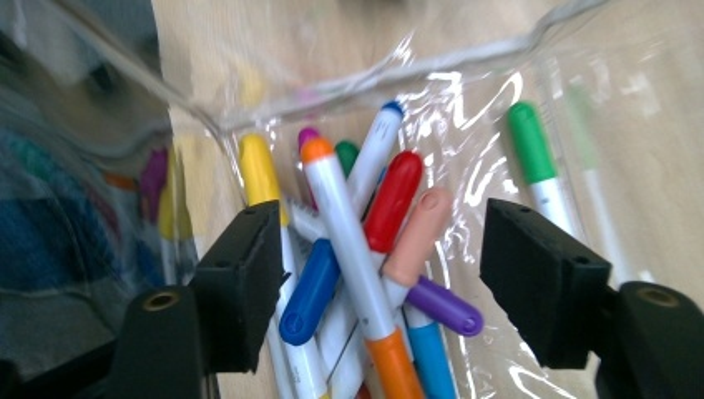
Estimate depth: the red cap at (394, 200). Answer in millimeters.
160 mm.
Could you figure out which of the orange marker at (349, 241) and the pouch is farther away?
The pouch.
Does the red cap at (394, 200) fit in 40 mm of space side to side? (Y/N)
Y.
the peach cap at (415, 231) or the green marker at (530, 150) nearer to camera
The peach cap.
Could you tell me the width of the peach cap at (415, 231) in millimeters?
14 mm.
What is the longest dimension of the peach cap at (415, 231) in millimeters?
47 mm.
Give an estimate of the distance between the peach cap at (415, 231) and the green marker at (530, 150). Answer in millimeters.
91 mm.
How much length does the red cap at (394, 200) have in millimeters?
46 mm.
